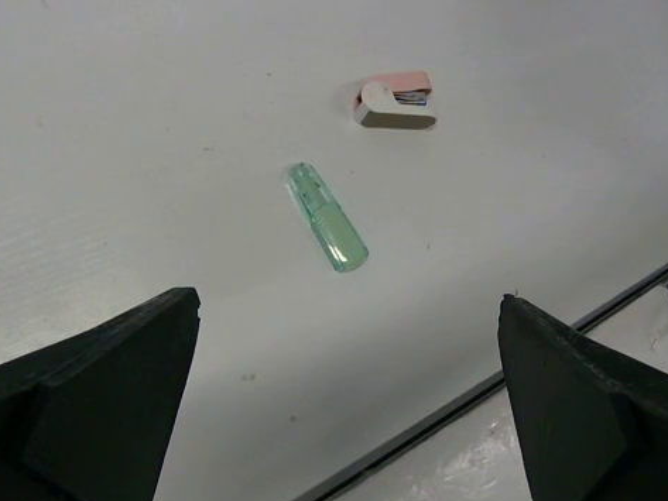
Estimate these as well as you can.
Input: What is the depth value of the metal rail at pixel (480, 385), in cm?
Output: 41.3 cm.
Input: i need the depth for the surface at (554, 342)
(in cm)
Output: 10.3 cm.
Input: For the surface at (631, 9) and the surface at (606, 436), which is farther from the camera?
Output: The surface at (631, 9).
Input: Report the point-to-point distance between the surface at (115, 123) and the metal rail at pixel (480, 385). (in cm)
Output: 32.1 cm.
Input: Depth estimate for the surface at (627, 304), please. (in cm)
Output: 46.6 cm.
